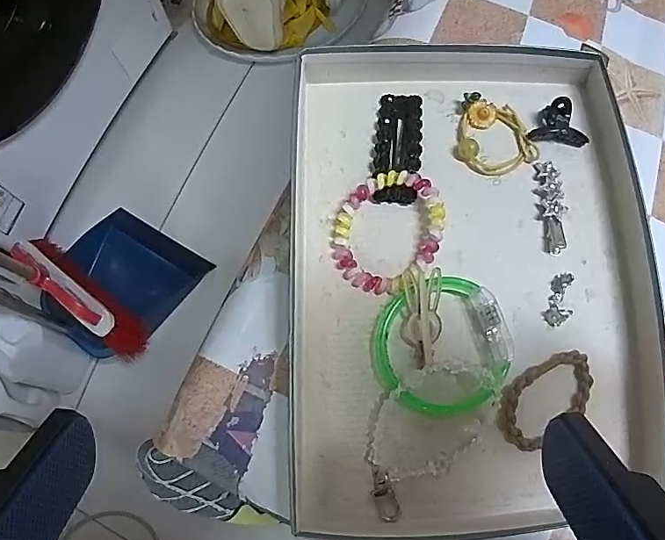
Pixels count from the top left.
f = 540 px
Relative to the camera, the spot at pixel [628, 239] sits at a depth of 12.0 in.
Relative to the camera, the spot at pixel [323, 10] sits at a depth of 41.5 in.
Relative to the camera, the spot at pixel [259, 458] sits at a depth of 11.7 in.
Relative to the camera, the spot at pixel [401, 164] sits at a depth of 12.9 in.
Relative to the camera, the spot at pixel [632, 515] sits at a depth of 2.9 in.
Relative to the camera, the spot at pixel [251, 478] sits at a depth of 11.6 in.
